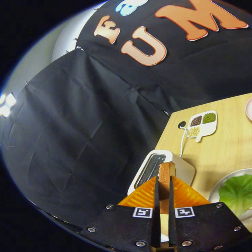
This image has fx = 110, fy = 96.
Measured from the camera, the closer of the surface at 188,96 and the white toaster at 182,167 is the white toaster at 182,167.
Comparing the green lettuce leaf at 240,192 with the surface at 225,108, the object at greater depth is the surface at 225,108.
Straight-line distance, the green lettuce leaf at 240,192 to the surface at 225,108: forty-five centimetres.
